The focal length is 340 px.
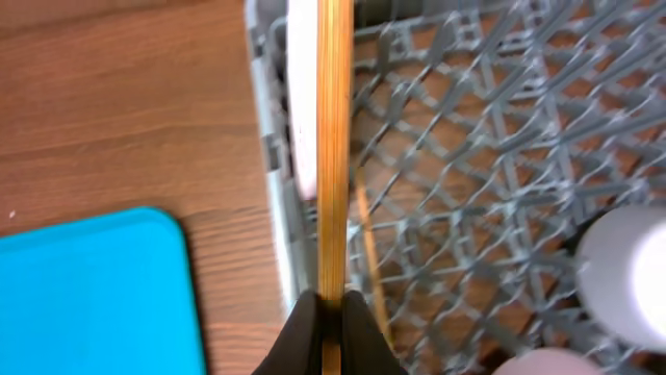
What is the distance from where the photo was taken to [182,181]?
379 mm

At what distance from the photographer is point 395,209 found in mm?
345

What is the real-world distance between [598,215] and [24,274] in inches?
23.97

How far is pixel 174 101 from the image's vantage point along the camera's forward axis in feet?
1.289

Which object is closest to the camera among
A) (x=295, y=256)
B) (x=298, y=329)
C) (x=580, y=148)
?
(x=298, y=329)

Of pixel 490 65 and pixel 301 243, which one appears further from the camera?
pixel 490 65

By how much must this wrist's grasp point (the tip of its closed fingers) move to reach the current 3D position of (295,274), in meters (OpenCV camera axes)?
(-0.027, 0.033, 0.163)

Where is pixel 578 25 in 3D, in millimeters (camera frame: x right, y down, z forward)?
(251, -163, 339)

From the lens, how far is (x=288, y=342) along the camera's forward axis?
0.212 ft

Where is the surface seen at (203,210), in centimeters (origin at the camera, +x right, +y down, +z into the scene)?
(-14.0, 2.7, 37.2)

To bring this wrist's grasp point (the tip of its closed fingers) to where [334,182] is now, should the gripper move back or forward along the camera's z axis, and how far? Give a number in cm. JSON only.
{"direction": "back", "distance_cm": 1.9}

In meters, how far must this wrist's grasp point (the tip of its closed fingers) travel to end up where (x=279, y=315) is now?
0.277

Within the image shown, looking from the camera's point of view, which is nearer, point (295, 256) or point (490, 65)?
point (295, 256)

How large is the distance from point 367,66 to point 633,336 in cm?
32.6

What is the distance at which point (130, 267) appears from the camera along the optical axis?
0.369 metres

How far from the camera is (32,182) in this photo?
0.399m

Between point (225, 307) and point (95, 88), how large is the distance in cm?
30.8

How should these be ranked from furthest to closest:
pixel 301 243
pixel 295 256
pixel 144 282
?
1. pixel 144 282
2. pixel 301 243
3. pixel 295 256

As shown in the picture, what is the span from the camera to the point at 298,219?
0.992ft

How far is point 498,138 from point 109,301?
0.448 meters

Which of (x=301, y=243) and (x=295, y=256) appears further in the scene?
(x=301, y=243)

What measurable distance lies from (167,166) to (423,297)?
312mm

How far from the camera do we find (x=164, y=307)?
359 mm

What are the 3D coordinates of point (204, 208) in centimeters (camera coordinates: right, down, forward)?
(-13.9, 2.5, 37.3)

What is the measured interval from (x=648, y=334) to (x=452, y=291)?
0.140 meters

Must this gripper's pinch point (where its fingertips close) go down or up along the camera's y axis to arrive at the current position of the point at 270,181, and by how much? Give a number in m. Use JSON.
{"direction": "up", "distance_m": 0.038}

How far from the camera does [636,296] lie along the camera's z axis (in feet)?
0.785
